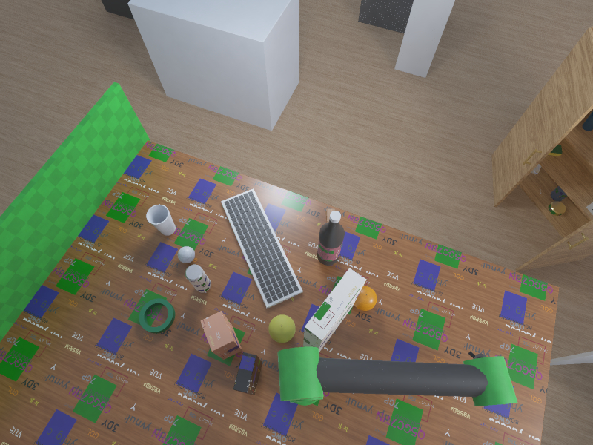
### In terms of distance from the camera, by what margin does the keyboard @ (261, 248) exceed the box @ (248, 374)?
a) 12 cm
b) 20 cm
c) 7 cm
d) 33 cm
d

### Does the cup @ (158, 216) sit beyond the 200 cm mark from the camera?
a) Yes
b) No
b

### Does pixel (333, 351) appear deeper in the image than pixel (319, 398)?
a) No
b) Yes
b

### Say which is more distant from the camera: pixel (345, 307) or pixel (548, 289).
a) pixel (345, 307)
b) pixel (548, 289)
b

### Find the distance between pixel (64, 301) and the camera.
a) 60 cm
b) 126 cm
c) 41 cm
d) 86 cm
b

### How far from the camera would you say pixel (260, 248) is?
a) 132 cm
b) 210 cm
a

